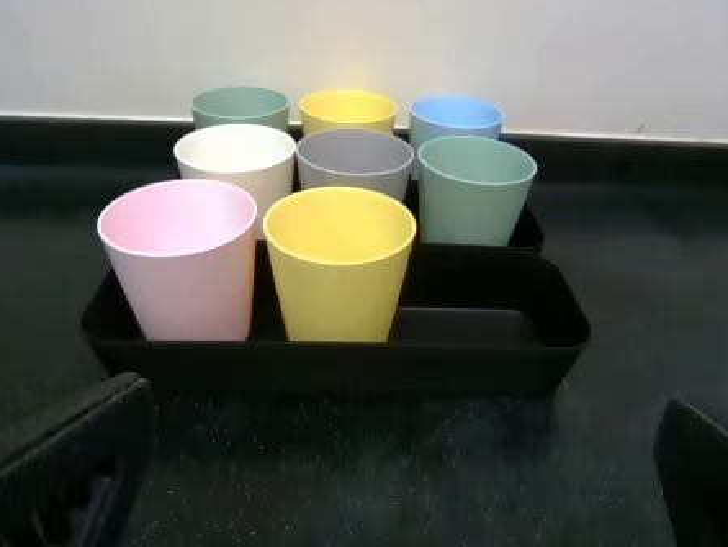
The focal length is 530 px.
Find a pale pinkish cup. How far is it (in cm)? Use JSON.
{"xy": [177, 226], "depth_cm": 29.2}
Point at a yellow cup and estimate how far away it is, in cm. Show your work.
Location: (341, 228)
Endpoints: (337, 339), (340, 186)
Apparent size = √((340 - 337)² + (339 - 186)²) = 153 px
Real size ≈ 8.2 cm
Distance = focal length × real size / apparent size = 530 × 8.2 / 153 = 28.4 cm
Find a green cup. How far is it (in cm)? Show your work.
Location: (457, 205)
Endpoints: (419, 190), (527, 190)
Apparent size = 527 - 419 = 108 px
Real size ≈ 6.9 cm
Distance = focal length × real size / apparent size = 530 × 6.9 / 108 = 33.9 cm
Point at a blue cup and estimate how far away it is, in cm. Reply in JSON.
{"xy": [442, 110], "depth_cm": 44.1}
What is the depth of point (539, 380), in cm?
28.5
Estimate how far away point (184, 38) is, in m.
0.45
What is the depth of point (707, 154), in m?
0.50
